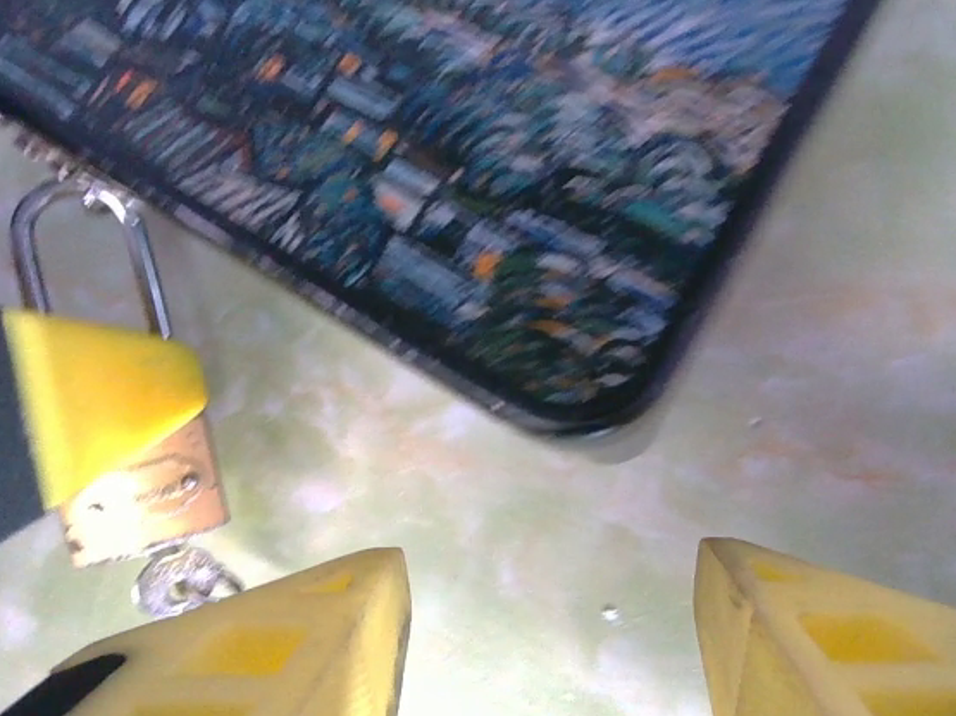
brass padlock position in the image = (142, 494)
